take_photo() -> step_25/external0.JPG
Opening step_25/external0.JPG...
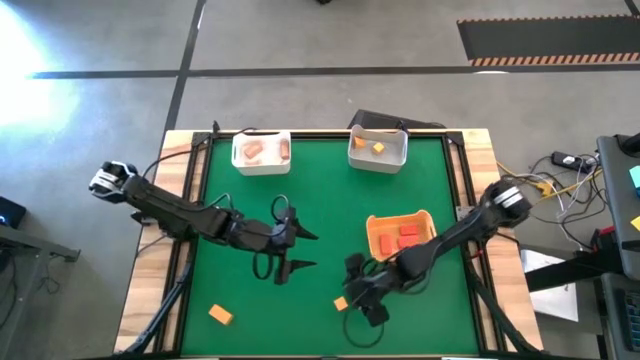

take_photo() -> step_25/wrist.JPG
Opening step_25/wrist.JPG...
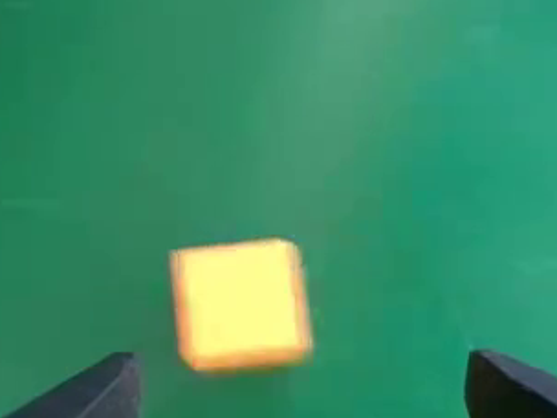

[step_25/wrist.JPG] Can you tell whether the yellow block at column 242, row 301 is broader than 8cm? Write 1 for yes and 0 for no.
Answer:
0
